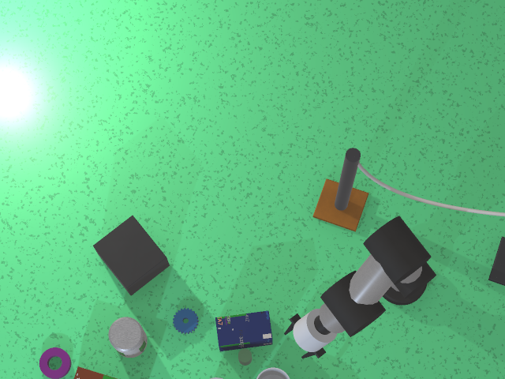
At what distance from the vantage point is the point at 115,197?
281.2 centimetres

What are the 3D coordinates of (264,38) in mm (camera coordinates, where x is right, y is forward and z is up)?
(29, 2914, 358)

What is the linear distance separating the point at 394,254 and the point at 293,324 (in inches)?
13.42

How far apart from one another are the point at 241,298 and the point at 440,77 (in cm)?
70.2

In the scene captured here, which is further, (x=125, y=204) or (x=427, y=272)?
(x=125, y=204)

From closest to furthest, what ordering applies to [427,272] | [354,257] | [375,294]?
[375,294]
[427,272]
[354,257]

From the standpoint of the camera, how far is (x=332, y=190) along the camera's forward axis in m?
2.80

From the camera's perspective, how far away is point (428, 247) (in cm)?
277.6

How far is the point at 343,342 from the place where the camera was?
2720 millimetres

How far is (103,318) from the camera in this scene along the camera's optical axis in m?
2.74

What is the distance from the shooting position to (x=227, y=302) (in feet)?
9.01

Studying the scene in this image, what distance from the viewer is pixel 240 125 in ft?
9.37

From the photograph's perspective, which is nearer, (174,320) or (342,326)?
(342,326)

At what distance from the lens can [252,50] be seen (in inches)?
114.38

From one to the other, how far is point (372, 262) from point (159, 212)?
0.72 metres

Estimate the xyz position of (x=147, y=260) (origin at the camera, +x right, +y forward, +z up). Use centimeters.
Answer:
(-22.8, 268.0, -15.6)

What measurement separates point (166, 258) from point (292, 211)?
31.6 centimetres
